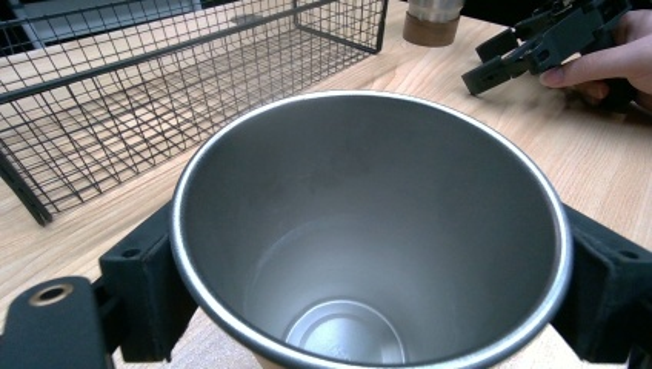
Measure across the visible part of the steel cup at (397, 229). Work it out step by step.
Physical size ≈ 7.3 cm
Edges: (171, 229), (569, 229)
Size in pixels = 569 - 171 = 398 px
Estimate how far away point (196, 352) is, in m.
0.158
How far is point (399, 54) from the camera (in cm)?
40.8
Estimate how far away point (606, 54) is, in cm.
26.6
